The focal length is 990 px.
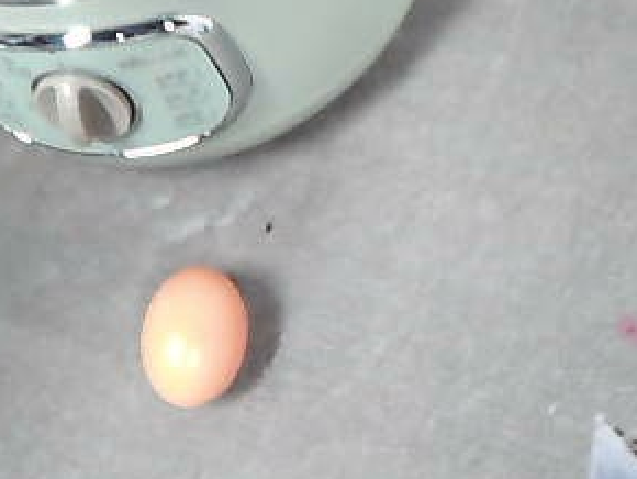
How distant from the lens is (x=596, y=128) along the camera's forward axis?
43.5 cm

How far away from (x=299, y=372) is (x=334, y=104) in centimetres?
13.3

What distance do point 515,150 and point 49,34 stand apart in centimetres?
20.3

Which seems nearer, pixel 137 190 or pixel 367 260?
pixel 367 260

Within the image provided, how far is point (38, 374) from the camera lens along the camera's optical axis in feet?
1.422

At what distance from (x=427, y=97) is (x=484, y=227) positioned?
0.236 feet

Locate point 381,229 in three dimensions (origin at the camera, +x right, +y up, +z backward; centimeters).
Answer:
(2.7, 0.4, -43.4)

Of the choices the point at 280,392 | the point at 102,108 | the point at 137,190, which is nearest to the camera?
the point at 102,108

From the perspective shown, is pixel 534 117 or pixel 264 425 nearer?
pixel 264 425

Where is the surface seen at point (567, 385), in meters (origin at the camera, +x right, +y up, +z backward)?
(0.096, -0.057, -0.388)

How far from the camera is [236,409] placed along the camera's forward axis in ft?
1.343

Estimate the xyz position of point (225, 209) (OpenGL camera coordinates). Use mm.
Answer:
(-43, 14, -454)

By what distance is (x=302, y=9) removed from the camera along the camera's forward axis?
384 millimetres

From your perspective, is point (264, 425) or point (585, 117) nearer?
point (264, 425)

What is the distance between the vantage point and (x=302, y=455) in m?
0.395

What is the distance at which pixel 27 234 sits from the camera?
1.534ft

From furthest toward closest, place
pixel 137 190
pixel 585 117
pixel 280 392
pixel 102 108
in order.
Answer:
1. pixel 137 190
2. pixel 585 117
3. pixel 280 392
4. pixel 102 108

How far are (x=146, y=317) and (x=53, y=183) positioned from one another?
11.1 centimetres

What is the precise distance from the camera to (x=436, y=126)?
45.1cm

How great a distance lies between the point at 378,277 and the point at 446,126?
0.079m

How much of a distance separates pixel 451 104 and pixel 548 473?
17.2cm

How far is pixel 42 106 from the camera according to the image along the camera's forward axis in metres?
0.384

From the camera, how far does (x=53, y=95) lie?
38.0 centimetres
